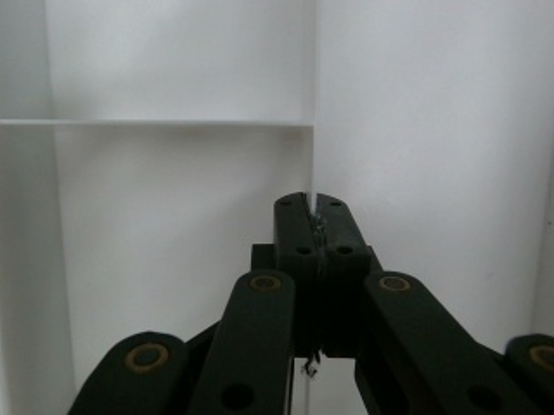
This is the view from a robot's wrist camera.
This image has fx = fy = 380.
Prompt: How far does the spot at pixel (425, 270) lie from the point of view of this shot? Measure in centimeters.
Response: 19.0 centimeters.

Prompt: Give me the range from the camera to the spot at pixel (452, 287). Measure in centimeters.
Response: 19.2 centimeters.

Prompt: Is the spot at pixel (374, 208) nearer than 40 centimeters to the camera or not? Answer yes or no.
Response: Yes.

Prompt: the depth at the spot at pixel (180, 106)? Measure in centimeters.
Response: 17.7 centimeters.

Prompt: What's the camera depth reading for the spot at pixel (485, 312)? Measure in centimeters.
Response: 19.5 centimeters.

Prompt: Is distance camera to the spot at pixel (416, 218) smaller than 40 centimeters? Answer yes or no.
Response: Yes.

